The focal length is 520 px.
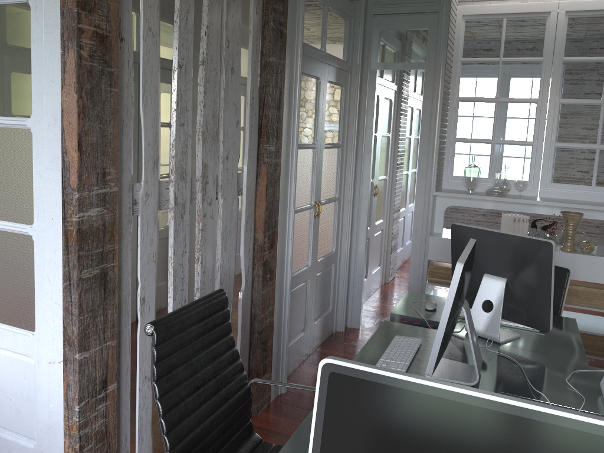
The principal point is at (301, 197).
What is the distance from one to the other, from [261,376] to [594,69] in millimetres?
3205

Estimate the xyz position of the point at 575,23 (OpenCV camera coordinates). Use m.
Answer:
(2.03, -1.28, 3.86)

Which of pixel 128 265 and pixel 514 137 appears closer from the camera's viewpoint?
pixel 128 265

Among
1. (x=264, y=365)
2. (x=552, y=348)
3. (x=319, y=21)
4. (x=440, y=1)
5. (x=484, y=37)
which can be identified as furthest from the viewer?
(x=484, y=37)

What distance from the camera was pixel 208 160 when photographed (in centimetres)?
234

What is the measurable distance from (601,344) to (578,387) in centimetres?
210

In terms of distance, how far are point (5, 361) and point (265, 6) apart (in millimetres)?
2065

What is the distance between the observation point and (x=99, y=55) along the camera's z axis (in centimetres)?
164

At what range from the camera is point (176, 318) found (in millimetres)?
1663

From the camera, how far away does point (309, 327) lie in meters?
3.75

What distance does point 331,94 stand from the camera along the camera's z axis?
148 inches

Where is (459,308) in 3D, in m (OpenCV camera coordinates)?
(0.55, 0.39, 1.84)

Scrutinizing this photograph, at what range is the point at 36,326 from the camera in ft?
7.02

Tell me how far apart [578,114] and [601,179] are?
0.51m

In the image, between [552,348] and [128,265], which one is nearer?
[128,265]

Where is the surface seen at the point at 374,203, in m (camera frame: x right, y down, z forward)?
(0.71, 0.06, 5.09)

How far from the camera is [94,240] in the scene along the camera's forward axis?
1698 mm

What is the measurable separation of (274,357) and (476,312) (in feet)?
4.20

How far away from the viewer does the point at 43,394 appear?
2161 millimetres

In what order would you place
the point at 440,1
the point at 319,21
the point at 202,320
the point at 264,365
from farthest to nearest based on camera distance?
the point at 440,1 → the point at 319,21 → the point at 264,365 → the point at 202,320

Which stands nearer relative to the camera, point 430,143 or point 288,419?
point 288,419

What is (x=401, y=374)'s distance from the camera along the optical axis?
2.91 ft

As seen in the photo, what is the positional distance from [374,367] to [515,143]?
3599mm
